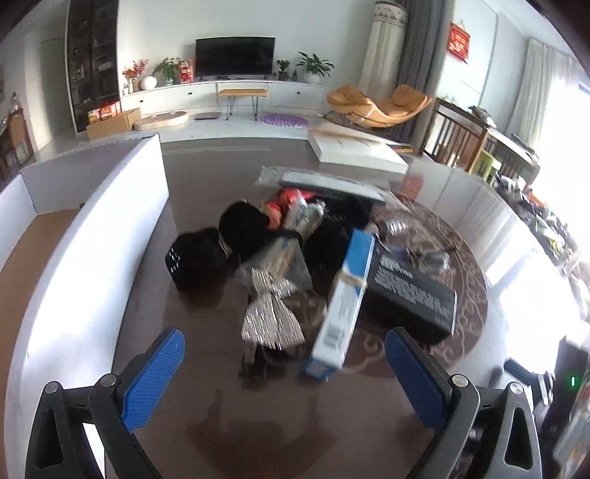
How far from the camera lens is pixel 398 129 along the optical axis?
2.39 metres

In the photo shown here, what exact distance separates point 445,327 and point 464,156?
2402 millimetres

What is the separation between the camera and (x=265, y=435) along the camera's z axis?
12.9 centimetres

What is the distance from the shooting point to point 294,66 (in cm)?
233.5

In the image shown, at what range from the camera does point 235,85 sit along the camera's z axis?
224.3 centimetres

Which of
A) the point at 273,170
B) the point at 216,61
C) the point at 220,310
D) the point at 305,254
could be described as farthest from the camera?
the point at 216,61

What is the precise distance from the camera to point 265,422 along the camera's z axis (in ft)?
0.45

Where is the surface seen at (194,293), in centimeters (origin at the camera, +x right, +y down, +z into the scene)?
(-9.5, 5.0, 20.9)

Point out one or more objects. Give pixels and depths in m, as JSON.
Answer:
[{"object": "silver sequin bow", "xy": [271, 313], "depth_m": 0.156}, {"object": "flat white box", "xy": [359, 150], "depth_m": 0.469}, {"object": "black box", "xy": [411, 290], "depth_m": 0.202}, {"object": "white open storage box", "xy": [95, 231], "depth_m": 0.134}, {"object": "long blue-and-white box", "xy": [341, 306], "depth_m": 0.173}, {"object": "black case", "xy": [191, 259], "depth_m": 0.200}]

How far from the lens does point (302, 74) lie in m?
2.41

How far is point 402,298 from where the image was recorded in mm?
195

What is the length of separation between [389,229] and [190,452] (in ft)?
1.04

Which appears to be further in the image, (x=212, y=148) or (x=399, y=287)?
(x=212, y=148)

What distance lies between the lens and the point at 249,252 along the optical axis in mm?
235

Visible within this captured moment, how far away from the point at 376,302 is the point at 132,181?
0.26 meters

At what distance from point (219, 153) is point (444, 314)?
1.465ft

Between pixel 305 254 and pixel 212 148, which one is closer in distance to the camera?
pixel 305 254

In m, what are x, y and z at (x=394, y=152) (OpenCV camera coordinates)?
(0.238, -0.212, 0.513)
